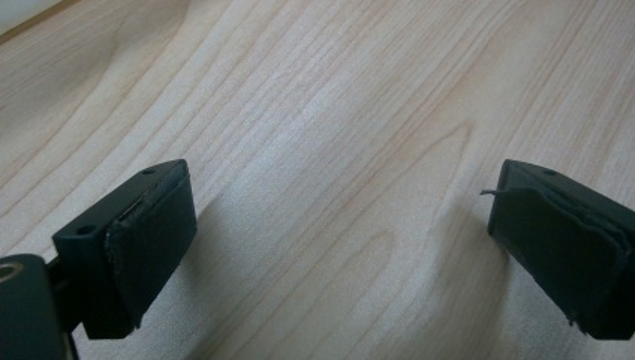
Tell me how far into the scene the point at [238, 276] sits, measured from the camera. [inches] Answer in a sentence.
Answer:
It's 3.6 inches away.
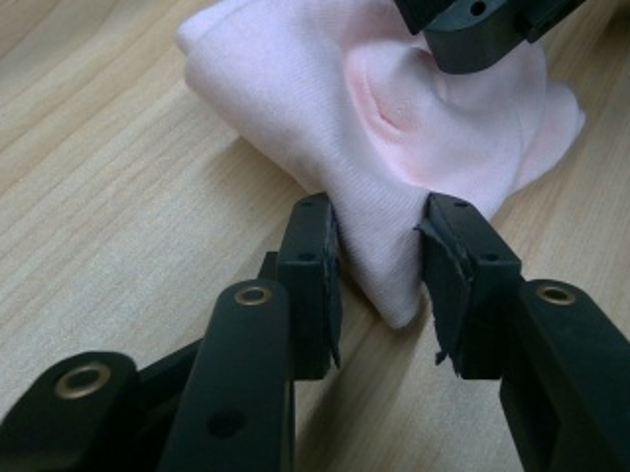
Tell me how far into the scene the point at [359, 154] sits, measured from the camera. [inches] Answer in a sentence.
Answer:
It's 3.7 inches away.
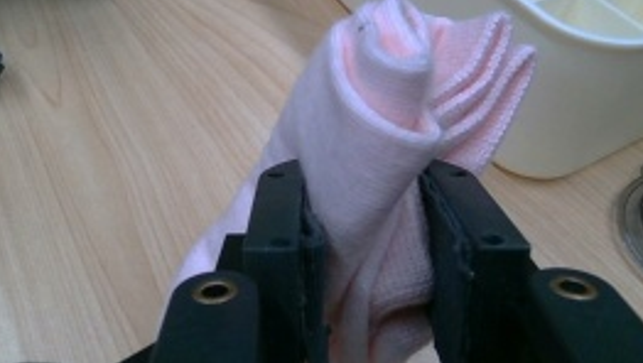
Tell me how far into the scene the point at [641, 293] sits, measured from the camera. [inches] Answer in a sentence.
Answer:
It's 7.5 inches away.
